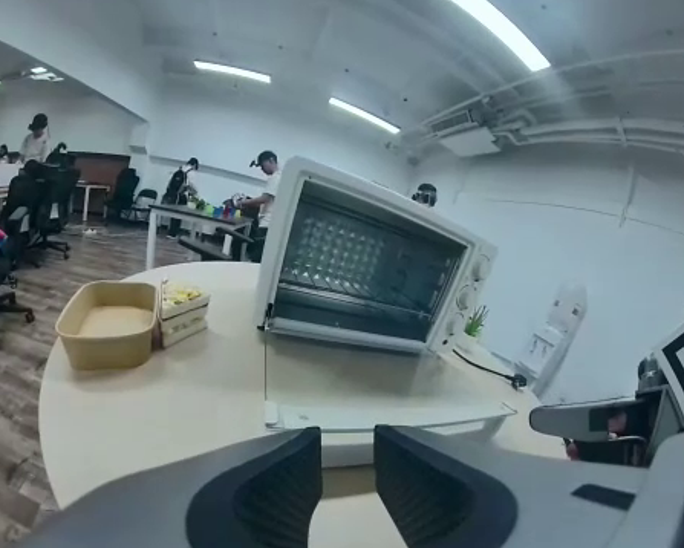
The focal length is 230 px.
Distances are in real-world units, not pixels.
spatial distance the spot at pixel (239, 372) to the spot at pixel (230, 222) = 74.5 inches
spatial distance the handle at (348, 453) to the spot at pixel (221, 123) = 206.2 inches
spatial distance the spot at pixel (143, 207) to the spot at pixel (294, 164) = 206.4 inches
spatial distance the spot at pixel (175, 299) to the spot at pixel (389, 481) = 11.9 inches
